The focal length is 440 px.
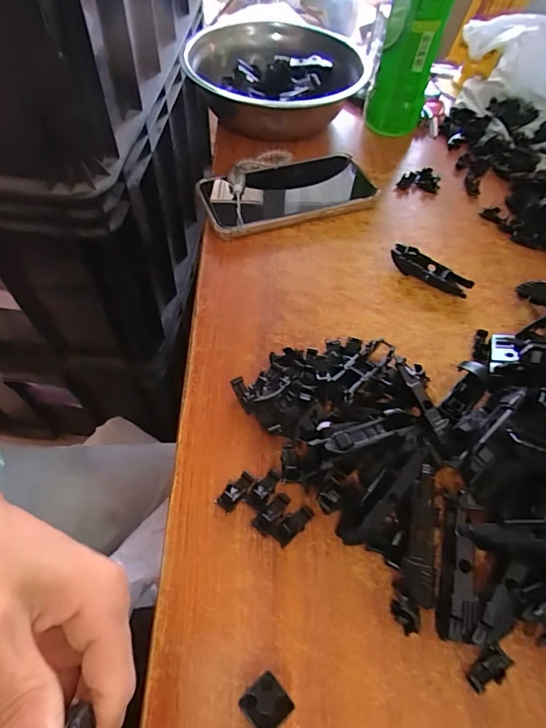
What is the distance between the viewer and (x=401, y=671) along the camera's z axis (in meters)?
0.22

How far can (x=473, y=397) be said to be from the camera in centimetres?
29.4

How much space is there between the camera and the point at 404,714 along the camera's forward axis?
21.3cm

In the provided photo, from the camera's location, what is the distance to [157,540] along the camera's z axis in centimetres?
33.9

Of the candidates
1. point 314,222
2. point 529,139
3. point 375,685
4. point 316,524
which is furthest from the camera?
point 529,139

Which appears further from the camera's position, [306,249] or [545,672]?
[306,249]

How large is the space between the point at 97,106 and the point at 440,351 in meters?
0.36

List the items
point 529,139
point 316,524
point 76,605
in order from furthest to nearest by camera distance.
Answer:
point 529,139, point 316,524, point 76,605

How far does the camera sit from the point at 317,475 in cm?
26.8

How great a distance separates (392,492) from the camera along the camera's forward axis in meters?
0.25

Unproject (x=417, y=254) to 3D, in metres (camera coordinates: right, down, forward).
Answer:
(0.126, -0.096, 0.382)

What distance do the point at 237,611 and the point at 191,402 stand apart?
0.13 meters

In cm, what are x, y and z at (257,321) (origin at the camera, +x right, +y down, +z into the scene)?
(-1.2, -3.4, 35.0)

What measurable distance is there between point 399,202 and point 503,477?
0.963 ft

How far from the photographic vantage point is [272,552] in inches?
9.91

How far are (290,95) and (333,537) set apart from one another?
1.429 feet

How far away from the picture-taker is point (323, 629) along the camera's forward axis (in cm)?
23.1

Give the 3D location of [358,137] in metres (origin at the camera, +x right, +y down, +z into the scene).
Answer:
(0.102, -0.271, 0.523)

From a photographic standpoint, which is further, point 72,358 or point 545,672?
point 72,358

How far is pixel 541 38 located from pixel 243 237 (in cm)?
37.3

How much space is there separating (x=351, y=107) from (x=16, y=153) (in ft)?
1.21

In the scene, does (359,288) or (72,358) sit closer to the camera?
(359,288)

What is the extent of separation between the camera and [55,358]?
64.4 cm
